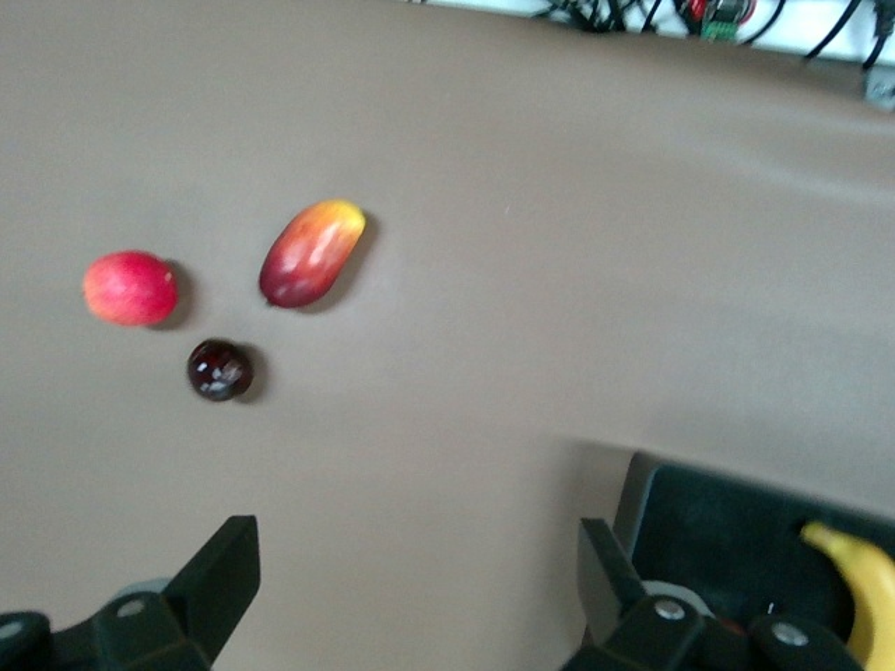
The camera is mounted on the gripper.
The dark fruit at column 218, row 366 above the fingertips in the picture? yes
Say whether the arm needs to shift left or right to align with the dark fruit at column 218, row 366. left
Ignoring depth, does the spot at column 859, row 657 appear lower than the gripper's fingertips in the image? yes
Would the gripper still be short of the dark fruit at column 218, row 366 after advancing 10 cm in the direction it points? yes
